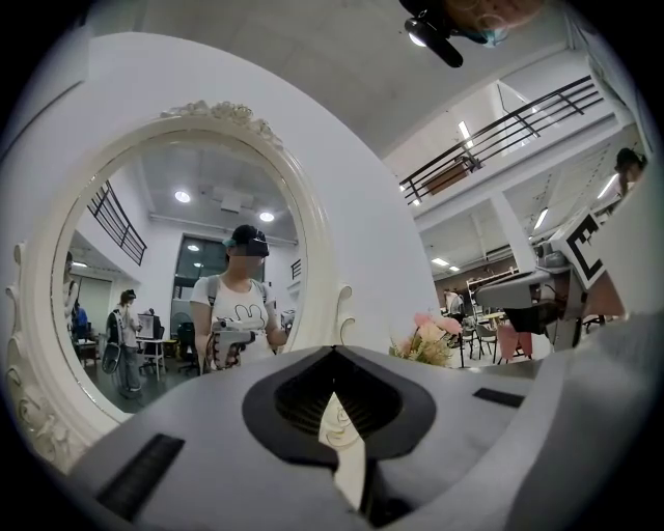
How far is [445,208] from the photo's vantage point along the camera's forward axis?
2338 millimetres

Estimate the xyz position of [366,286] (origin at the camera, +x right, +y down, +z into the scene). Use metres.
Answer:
(0.087, 0.054, 0.396)

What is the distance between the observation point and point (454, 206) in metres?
2.181

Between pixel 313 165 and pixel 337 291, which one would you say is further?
pixel 313 165

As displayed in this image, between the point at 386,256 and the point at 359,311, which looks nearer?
the point at 359,311

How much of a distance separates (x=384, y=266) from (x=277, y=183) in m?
0.390

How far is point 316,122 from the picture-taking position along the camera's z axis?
0.587 metres

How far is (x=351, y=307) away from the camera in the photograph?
31.0cm

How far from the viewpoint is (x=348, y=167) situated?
23.38 inches

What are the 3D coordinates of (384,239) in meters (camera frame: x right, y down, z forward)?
(0.190, -0.099, 0.561)

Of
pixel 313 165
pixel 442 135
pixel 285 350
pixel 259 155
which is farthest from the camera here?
pixel 442 135

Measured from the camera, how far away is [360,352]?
0.096m

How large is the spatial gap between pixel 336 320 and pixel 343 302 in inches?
1.61

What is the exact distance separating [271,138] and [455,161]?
3.688 metres

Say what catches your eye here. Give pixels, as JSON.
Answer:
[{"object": "person", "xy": [241, 306]}]

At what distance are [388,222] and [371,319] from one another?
0.455 meters

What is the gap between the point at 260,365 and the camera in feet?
0.242

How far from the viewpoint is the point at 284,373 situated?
67 mm
